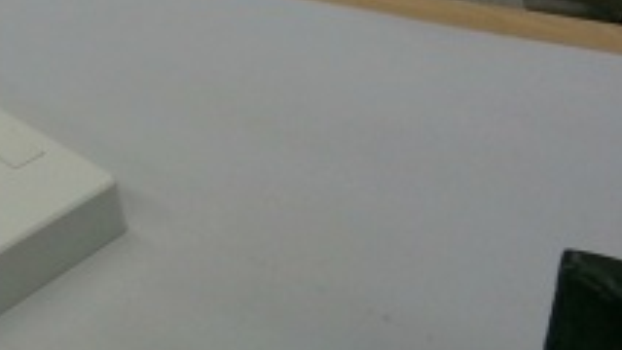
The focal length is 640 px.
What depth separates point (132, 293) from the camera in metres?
0.209

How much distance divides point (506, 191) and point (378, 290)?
0.263ft

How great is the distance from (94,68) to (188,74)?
54mm

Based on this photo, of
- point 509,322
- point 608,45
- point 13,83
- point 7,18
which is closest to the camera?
point 509,322

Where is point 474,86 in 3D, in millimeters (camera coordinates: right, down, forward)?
(79, -44, 342)

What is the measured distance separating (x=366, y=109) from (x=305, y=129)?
3.5 centimetres

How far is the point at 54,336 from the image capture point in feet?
0.625

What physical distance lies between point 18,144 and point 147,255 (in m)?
0.069

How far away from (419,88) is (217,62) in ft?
0.353

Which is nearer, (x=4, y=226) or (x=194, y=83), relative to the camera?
(x=4, y=226)

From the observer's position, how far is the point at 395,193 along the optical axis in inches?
10.39

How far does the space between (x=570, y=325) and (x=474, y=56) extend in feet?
0.966

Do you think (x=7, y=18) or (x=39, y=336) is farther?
(x=7, y=18)

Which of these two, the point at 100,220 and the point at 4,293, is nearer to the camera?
the point at 4,293

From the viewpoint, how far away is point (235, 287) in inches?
8.46

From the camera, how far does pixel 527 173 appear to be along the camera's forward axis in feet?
0.919

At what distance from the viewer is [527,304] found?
21.8 cm

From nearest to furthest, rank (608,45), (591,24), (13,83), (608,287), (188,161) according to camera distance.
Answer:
(608,287) → (188,161) → (13,83) → (608,45) → (591,24)

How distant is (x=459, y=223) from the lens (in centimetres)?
25.1

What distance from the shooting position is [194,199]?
25.3 cm

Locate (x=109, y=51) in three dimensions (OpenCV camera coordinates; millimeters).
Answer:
(-117, -72, 361)

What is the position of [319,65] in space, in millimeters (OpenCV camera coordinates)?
(3, -58, 355)

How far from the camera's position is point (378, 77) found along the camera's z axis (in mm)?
347
